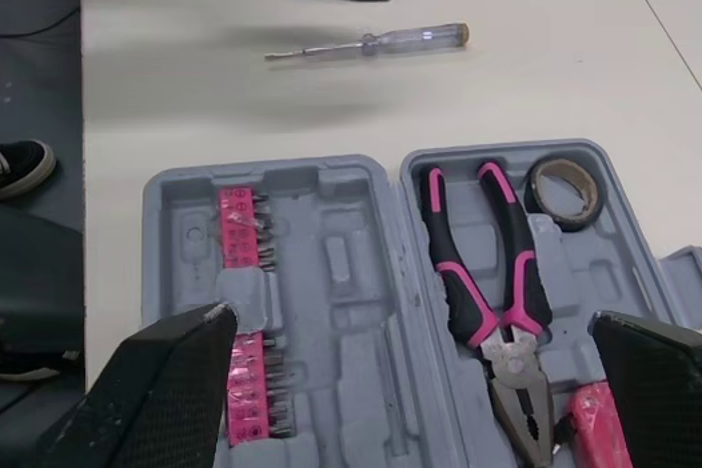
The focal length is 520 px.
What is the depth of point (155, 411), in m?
0.065
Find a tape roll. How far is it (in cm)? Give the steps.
Pixel: (566, 170)
Edges: (529, 175), (599, 213)
Apparent span = √((599 - 529)² + (213 - 175)²) = 80 px
Real span ≈ 4.4 cm
Distance = focal length × real span / apparent span = 520 × 4.4 / 80 = 28.6 cm
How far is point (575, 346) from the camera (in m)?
0.254
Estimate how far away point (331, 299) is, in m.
0.251
